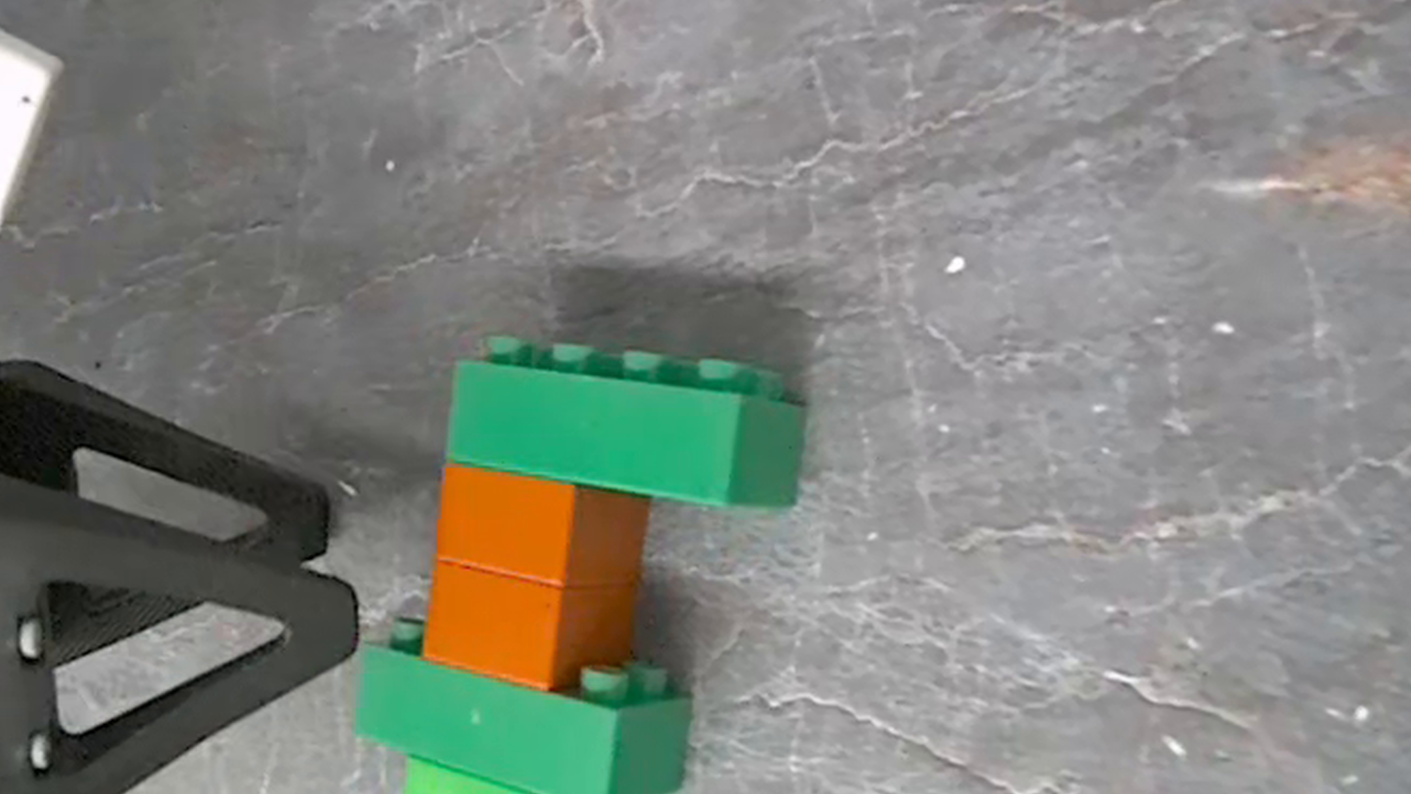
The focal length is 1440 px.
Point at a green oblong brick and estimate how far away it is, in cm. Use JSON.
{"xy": [590, 754], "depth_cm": 27.3}
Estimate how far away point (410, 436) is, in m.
0.337
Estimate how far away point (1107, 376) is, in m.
0.251
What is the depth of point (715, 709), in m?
0.294
